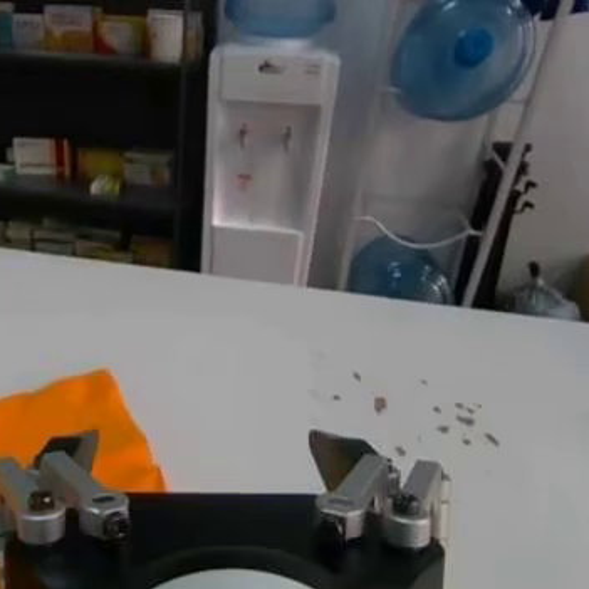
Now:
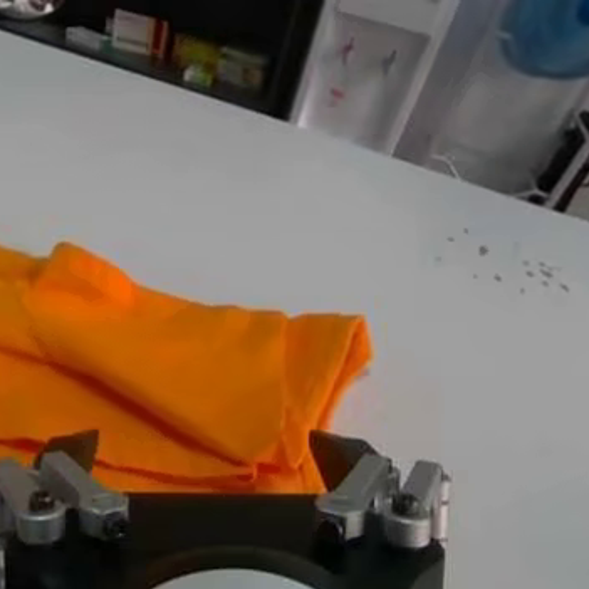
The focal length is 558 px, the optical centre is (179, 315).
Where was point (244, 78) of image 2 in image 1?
[152, 176]
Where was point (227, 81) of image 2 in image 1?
[136, 183]
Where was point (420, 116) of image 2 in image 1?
[337, 178]
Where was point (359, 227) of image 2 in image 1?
[215, 412]
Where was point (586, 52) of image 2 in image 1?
[474, 93]
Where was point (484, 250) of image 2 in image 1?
[381, 404]
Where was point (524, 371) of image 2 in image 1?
out of view
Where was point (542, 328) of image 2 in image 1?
[470, 526]
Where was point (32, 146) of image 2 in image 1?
out of view
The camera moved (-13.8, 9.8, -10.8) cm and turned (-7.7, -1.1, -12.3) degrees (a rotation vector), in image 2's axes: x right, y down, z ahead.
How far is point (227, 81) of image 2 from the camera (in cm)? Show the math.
Same point in image 1: (136, 183)
Lens distortion: small
Without the rotation = (136, 183) rotated by (7.7, 1.1, 12.3) degrees = (184, 96)
Disparity in x = 184 - 227 = -43 px
Pixels from centre = 184 - 179 = 5 px
Depth = (focal length · move right - pixels from centre · move ahead) / disparity = (558 · (-13.8) - 5 · (-10.8)) / (-43) = (-7700.4 - (-54)) / (-43) = -7646.4 / (-43) = 177.8 cm
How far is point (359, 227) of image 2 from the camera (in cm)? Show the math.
Same point in image 1: (215, 412)
Lens distortion: small
Without the rotation = (215, 412) rotated by (7.7, 1.1, 12.3) degrees = (212, 343)
Disparity in x = 212 - 359 = -147 px
Pixels from centre = 212 - 179 = 33 px
Depth = (focal length · move right - pixels from centre · move ahead) / disparity = (558 · (-13.8) - 33 · (-10.8)) / (-147) = (-7700.4 - (-356.4)) / (-147) = -7344 / (-147) = 50.0 cm
